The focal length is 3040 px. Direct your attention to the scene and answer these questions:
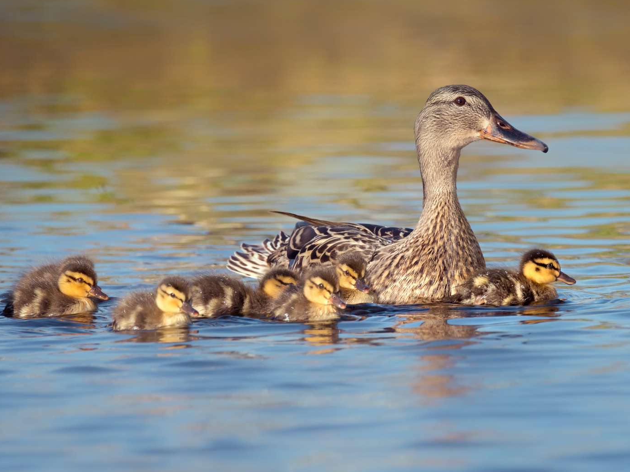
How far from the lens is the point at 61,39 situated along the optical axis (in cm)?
6024

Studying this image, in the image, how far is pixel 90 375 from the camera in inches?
509

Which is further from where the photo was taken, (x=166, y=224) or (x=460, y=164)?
(x=460, y=164)

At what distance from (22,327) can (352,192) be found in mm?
10087

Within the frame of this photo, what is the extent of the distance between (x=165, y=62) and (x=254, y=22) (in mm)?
10362

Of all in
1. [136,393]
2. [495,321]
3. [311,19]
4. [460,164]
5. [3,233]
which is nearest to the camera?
[136,393]

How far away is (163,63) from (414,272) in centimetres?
3638

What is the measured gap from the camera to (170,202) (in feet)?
81.0

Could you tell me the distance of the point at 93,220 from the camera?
22.8 m

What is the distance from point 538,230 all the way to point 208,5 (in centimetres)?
4976

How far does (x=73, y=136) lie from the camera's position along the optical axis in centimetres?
3428

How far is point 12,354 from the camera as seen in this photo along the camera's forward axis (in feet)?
45.4

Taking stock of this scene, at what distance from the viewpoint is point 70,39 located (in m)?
60.7

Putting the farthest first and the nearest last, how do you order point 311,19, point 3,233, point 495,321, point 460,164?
1. point 311,19
2. point 460,164
3. point 3,233
4. point 495,321

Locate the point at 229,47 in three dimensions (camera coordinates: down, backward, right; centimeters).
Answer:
(-345, -5583, -158)

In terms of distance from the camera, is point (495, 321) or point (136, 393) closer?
point (136, 393)

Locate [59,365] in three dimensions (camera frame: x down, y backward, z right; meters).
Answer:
(0.57, -13.34, -1.12)

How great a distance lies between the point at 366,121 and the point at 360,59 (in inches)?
597

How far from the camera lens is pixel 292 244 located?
61.6 feet

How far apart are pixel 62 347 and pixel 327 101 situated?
27.2 metres

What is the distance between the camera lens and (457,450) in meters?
10.6

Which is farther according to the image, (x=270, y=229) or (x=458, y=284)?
(x=270, y=229)

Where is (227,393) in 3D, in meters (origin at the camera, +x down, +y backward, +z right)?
(0.63, -12.22, -0.35)
